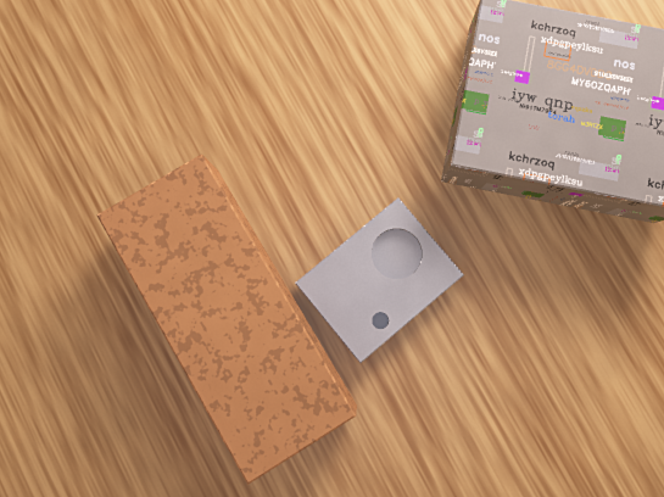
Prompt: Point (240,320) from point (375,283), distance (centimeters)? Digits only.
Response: 6.8

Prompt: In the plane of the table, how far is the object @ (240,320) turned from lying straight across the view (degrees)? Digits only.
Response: 59

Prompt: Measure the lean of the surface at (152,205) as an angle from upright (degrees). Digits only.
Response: 90

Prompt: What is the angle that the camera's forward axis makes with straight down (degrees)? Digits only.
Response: 5

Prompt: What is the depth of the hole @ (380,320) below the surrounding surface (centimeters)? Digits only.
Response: 0.7

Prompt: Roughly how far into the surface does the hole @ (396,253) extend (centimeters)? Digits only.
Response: 0.4

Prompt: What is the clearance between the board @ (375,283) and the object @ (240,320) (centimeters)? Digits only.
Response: 0.5

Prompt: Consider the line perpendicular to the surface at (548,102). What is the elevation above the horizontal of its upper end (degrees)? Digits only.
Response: 90

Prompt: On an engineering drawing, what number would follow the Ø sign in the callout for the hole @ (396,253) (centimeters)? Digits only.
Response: 2.4

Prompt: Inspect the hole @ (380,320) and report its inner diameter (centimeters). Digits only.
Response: 0.8

